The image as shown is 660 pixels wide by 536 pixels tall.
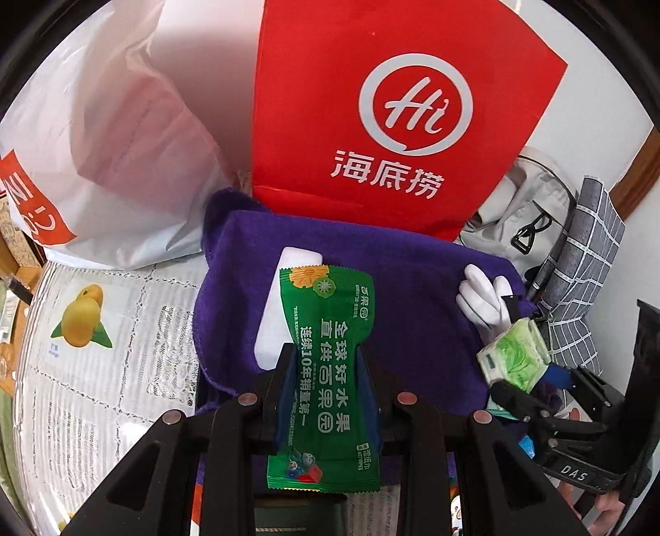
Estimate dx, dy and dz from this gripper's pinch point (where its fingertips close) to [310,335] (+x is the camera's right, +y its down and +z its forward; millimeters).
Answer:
(-7, -11, -10)

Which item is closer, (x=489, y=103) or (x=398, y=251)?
(x=489, y=103)

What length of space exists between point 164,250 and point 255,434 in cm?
17.3

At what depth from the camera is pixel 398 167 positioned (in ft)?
0.596

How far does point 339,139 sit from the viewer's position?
0.534ft

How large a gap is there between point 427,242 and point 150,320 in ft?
0.880

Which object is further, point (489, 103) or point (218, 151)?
point (218, 151)

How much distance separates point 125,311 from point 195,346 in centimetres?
9.7

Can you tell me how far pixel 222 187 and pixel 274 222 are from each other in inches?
2.28

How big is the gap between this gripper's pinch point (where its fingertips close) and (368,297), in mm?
37

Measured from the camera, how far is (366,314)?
0.430 feet

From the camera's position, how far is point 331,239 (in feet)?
0.732

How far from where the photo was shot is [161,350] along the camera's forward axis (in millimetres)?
167

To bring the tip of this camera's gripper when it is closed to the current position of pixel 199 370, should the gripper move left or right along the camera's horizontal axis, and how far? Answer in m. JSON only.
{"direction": "left", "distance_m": 0.080}

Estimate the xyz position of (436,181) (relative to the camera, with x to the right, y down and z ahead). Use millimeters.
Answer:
(95, -90, 190)

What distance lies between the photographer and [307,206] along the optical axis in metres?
0.222

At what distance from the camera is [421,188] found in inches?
7.78

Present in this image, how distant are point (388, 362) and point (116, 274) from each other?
263 millimetres

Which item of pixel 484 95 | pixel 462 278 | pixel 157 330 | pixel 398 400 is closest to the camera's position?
pixel 398 400

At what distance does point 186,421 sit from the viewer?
6.6 cm

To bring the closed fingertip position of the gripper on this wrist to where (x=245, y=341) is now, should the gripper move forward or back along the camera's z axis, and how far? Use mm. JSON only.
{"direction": "forward", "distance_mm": 52}

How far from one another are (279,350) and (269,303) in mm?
30

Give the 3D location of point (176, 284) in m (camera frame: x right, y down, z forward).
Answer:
(-0.132, -0.002, 0.196)

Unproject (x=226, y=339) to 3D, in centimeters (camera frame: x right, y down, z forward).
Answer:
(-6.9, 3.7, 16.4)

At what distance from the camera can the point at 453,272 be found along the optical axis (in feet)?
0.843

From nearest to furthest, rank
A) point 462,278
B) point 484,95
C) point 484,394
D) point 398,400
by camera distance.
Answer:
1. point 398,400
2. point 484,95
3. point 484,394
4. point 462,278

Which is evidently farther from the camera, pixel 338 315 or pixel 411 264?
pixel 411 264
